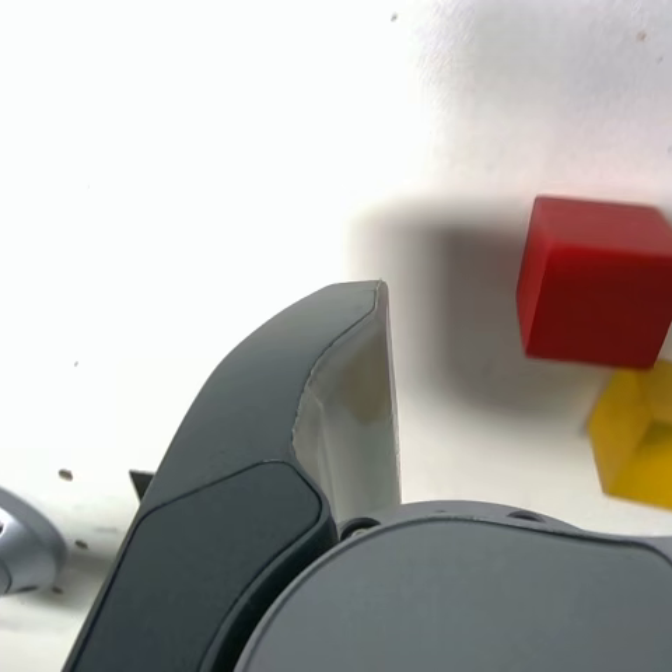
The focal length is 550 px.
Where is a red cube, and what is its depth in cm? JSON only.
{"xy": [604, 273], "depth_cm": 15.4}
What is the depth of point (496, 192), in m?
0.185
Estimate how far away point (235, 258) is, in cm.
21.3
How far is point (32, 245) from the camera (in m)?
0.222
